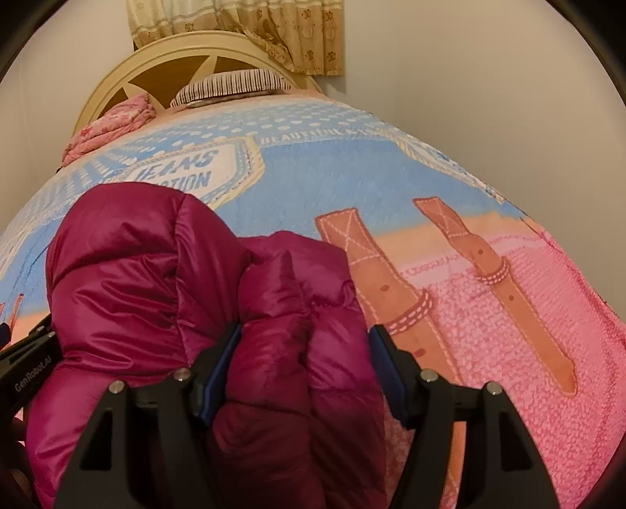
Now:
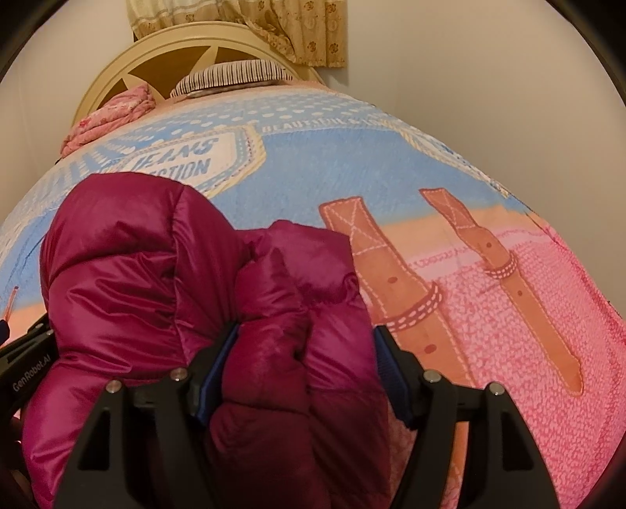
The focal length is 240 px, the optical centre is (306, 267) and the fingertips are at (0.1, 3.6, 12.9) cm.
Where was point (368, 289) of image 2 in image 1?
[361, 297]
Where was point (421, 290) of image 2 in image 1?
[412, 297]
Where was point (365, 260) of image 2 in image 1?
[358, 270]
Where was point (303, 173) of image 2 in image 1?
[301, 185]
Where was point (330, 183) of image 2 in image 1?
[326, 194]
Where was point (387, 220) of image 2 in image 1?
[381, 230]
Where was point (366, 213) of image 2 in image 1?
[360, 224]
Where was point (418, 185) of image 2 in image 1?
[412, 195]
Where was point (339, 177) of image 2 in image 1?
[335, 189]
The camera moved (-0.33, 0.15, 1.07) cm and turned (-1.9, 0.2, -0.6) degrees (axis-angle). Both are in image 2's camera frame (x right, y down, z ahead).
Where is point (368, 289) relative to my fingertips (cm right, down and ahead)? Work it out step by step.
Same point in image 1: (361, 297)
Lens distortion: small
Without the rotation = (361, 297) rotated by (1.9, -0.2, 0.6) degrees = (360, 289)
Disparity in x = 360 − 368 = -8 px, too small to triangulate
Estimated depth ≈ 15.6 cm
Right of the camera ≈ 4.2 cm
Down from the camera ≈ 1.5 cm
Offset = (right, down, depth) − fingertips = (4.2, 1.5, 15.6) − (0.1, 3.6, 12.9) = (4.1, -2.1, 2.7) cm
Between the fingers? no
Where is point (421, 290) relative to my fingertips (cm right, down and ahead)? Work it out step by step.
Same point in image 1: (412, 297)
Lens distortion: too large to triangulate
Estimated depth ≈ 15.3 cm
Right of the camera ≈ 8.0 cm
Down from the camera ≈ 1.6 cm
Offset = (right, down, depth) − fingertips = (8.0, 1.6, 15.3) − (0.1, 3.6, 12.9) = (7.9, -2.0, 2.4) cm
Between the fingers? no
